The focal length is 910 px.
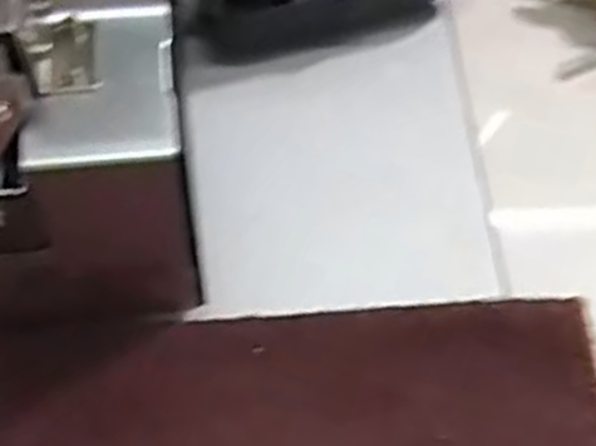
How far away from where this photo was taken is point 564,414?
0.26 meters

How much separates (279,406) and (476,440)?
59 mm

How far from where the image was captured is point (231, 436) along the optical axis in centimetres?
26.4

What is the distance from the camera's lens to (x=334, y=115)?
351 mm

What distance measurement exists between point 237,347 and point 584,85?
0.18 metres

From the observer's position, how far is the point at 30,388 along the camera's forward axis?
0.901 feet

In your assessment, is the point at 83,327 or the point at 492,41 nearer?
the point at 83,327

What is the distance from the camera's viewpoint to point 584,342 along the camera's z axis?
0.28 m

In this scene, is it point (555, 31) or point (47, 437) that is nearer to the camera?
point (47, 437)

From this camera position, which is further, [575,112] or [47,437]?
[575,112]

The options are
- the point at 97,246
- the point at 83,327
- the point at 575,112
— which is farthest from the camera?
the point at 575,112

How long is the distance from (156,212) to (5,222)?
0.04 m

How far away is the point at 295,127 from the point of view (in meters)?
0.34

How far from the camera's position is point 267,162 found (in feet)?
1.10

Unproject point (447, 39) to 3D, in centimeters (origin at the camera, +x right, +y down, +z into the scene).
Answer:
(6.0, -7.3, 36.9)

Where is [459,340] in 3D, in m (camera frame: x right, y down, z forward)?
(0.050, 0.036, 0.279)

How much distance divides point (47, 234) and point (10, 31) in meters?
0.06

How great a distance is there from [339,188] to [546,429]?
0.12 m

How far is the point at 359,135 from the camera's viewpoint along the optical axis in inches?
13.65

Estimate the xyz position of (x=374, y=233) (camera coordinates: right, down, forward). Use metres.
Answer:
(0.027, 0.004, 0.322)

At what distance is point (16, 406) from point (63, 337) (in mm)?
26

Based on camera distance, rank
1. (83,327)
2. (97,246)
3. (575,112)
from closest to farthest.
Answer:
(97,246), (83,327), (575,112)

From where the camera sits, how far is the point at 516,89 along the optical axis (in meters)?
0.35
